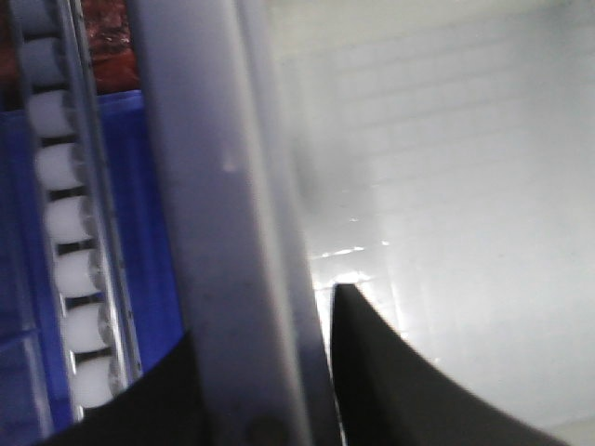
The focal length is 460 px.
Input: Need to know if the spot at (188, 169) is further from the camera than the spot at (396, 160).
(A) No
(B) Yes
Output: (A) No
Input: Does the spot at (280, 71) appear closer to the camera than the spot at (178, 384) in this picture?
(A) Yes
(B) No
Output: (B) No
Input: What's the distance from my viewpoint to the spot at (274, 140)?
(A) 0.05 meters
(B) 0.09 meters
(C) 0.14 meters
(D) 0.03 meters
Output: (B) 0.09 meters
